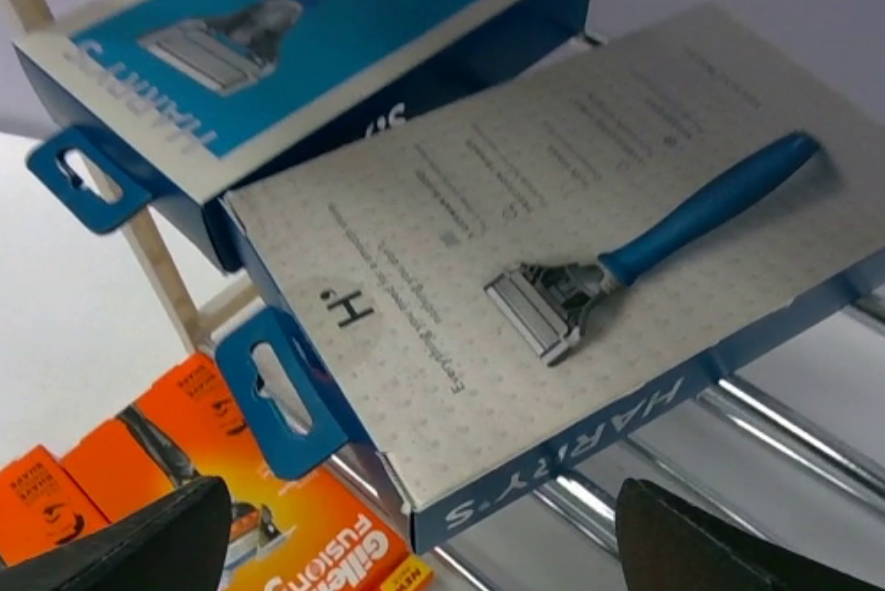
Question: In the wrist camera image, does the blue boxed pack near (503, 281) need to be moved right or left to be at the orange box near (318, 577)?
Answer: left

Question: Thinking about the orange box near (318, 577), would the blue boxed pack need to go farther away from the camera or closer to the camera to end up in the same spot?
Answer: farther

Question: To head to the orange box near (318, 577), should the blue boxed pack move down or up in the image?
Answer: down

